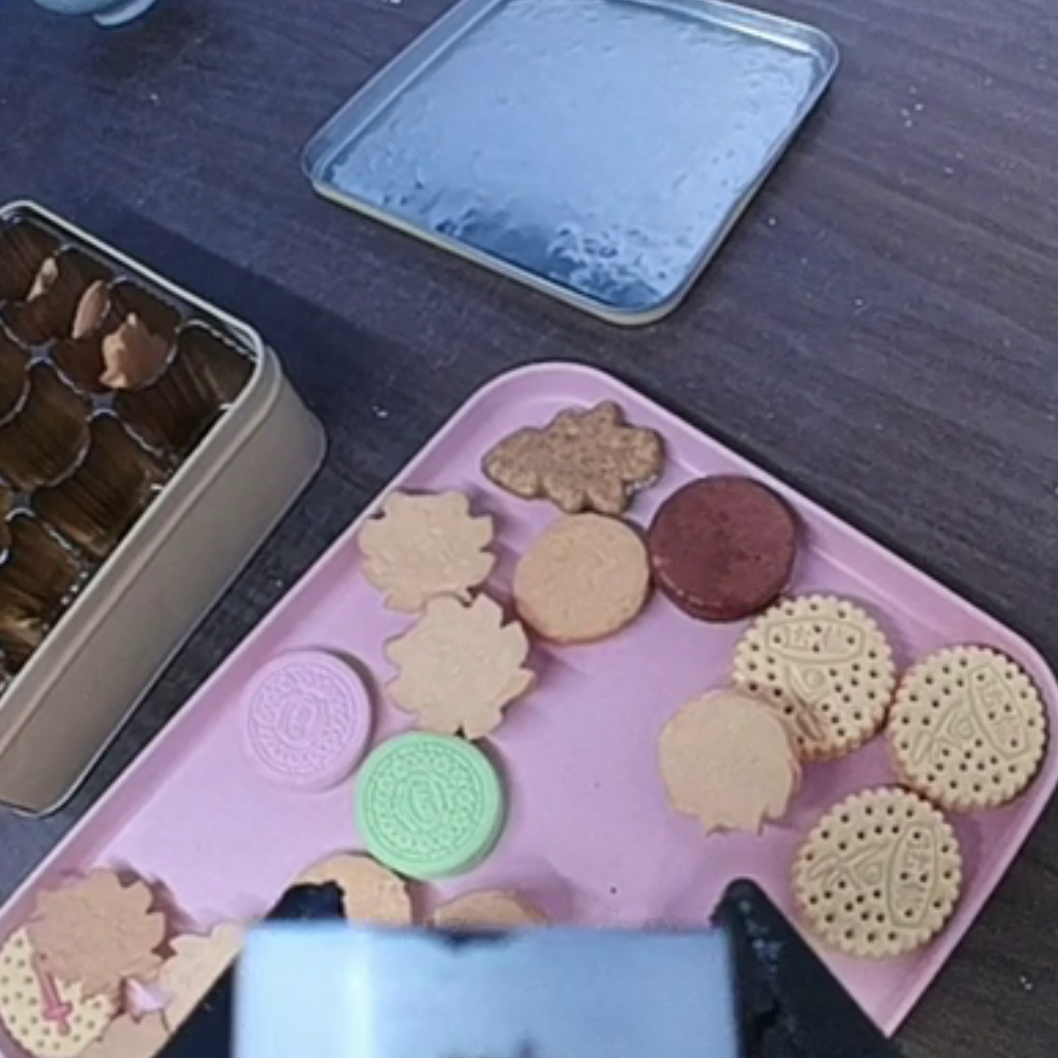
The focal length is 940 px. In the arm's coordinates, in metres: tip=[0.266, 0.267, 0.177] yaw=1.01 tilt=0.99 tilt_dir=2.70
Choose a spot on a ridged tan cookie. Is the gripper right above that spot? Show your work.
Ridged tan cookie: pixel (968, 735)
Where the gripper would land: (523, 927)
Gap right in the image ≈ 0.099 m
Gap up in the image ≈ 0.047 m
Image right, in the arm's axes = (cos(yaw), sin(yaw)) = (cos(1.01), sin(1.01)) = (0.532, 0.847)
Image up, in the arm's axes = (-sin(yaw), cos(yaw)) = (-0.847, 0.532)
Move = gap right · image right + gap up · image up = 0.099 · (0.532, 0.847) + 0.047 · (-0.847, 0.532) = (0.013, 0.109) m
Target = tip + move = (0.266, 0.267) + (0.013, 0.109) = (0.279, 0.376) m
Length of the move = √(0.013² + 0.109²) = 0.110 m
Lined up (within 0.02 m)? 0.110 ≥ 0.02, so no
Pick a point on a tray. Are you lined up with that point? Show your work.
Tray: pixel (583, 125)
Where the gripper would land: (523, 927)
Gap right in the image ≈ 0.003 m
Gap up in the image ≈ 0.313 m
Image right, in the arm's axes = (cos(yaw), sin(yaw)) = (cos(1.01), sin(1.01)) = (0.532, 0.847)
Image up, in the arm's axes = (-sin(yaw), cos(yaw)) = (-0.847, 0.532)
Move = gap right · image right + gap up · image up = 0.003 · (0.532, 0.847) + 0.313 · (-0.847, 0.532) = (-0.264, 0.169) m
Target = tip + move = (0.266, 0.267) + (-0.264, 0.169) = (0.002, 0.436) m
Length of the move = √((-0.264)² + 0.169²) = 0.313 m
Lined up (within 0.02 m)? 0.313 ≥ 0.02, so no
